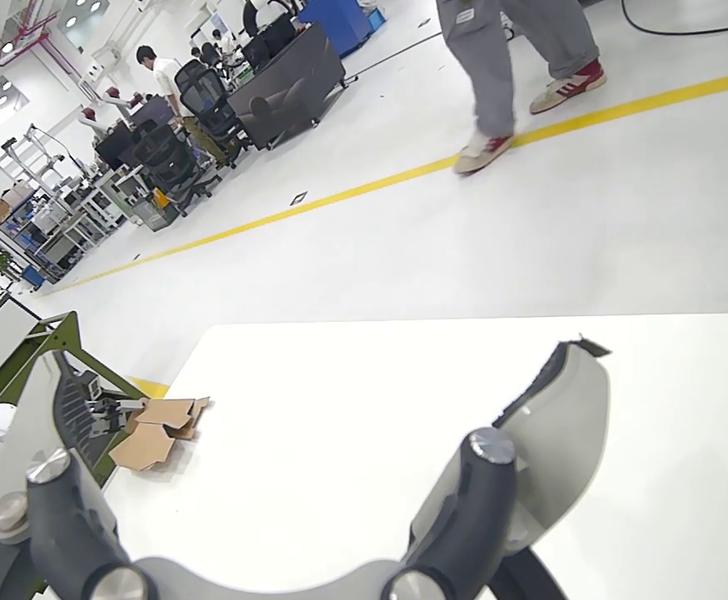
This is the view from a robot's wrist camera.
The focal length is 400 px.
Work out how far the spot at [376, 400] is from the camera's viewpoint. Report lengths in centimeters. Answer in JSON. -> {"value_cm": 50.2}
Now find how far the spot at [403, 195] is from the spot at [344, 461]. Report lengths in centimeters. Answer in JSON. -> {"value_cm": 174.8}
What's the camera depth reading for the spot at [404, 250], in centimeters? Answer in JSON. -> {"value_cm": 172.8}
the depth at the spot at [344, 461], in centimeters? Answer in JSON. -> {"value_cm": 46.1}
